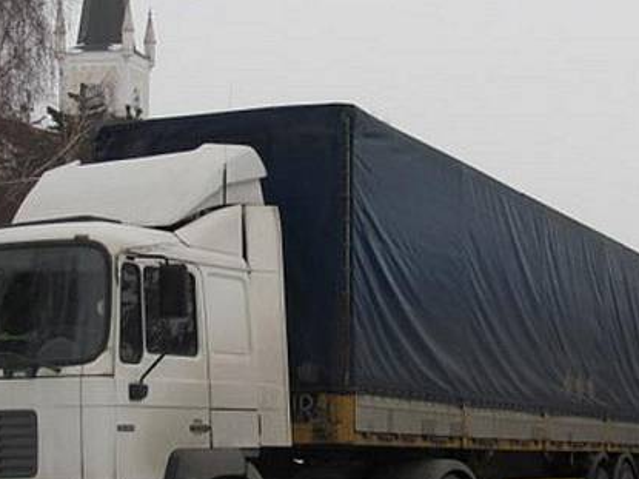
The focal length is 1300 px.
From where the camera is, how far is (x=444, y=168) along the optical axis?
11882 millimetres

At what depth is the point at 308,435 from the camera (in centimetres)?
969

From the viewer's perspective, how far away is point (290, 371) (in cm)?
979

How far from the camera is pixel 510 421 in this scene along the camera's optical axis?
41.7 ft

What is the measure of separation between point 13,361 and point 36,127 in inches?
817

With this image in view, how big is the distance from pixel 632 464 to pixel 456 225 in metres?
6.79

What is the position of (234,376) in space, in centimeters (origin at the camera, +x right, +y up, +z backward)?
(-58, -94, -900)

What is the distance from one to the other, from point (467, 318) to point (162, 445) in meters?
4.48

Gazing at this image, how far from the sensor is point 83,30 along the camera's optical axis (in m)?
62.0

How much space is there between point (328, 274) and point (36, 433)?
2891 mm

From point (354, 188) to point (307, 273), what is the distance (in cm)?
76

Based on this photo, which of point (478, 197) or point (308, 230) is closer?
point (308, 230)

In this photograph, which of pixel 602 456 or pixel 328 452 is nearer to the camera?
pixel 328 452

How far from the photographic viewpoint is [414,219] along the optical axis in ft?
36.4

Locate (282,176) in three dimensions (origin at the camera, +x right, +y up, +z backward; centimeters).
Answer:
(-29, 49, -1019)

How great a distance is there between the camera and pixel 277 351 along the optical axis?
9534mm

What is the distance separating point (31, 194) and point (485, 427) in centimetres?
476

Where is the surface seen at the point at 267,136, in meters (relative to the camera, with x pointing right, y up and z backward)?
(-0.41, 0.82, -10.32)

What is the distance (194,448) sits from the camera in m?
8.50

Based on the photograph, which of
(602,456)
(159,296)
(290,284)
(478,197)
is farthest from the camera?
(602,456)

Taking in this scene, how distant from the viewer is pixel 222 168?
9.52 m

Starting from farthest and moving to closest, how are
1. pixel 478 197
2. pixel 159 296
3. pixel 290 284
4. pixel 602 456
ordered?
pixel 602 456
pixel 478 197
pixel 290 284
pixel 159 296

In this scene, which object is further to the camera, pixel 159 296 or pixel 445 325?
pixel 445 325
